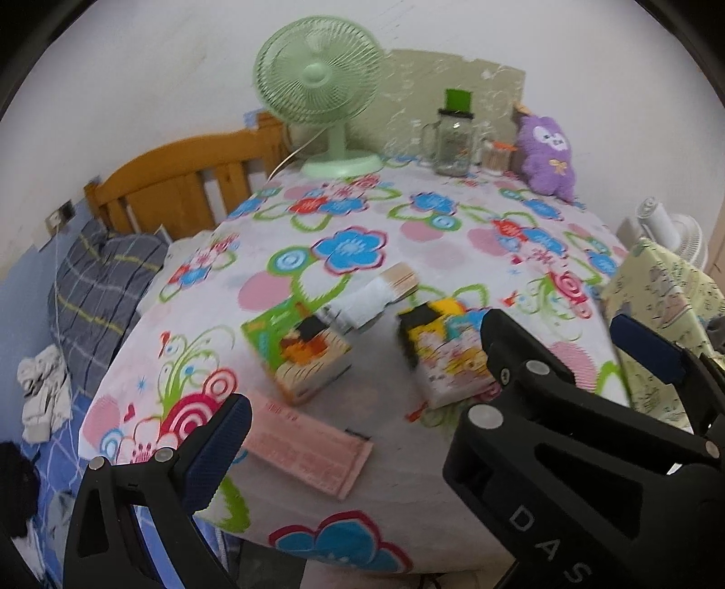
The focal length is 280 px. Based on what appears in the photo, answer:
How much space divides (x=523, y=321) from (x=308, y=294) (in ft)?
0.65

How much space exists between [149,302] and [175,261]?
11.8cm

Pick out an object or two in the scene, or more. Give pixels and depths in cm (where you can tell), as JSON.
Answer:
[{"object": "green-orange pack", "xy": [297, 358], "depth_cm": 17.4}, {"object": "yellow cartoon tissue pack", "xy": [449, 358], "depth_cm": 17.2}, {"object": "white wrapped pack", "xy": [372, 297], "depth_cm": 22.0}, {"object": "flat pink pack", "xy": [308, 449], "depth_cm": 14.8}, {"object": "pale green fabric basket", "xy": [657, 290]}]

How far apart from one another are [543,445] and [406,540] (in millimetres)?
119

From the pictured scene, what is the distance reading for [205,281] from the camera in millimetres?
275

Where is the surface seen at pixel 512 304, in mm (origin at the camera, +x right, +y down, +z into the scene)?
(138, -11, 237)

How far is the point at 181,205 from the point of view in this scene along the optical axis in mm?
688

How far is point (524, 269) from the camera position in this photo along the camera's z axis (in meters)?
0.28

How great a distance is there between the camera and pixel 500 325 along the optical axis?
0.10 meters

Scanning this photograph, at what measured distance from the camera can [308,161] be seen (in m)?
0.52

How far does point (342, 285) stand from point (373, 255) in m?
0.06

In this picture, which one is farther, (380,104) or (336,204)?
(380,104)

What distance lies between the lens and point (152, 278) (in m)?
0.62

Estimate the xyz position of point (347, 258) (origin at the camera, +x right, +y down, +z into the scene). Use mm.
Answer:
(-19, -61, 289)

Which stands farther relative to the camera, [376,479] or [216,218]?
[216,218]

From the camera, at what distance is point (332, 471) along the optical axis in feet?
0.46

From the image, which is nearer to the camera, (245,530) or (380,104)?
(245,530)

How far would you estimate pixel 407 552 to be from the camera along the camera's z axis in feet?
0.36
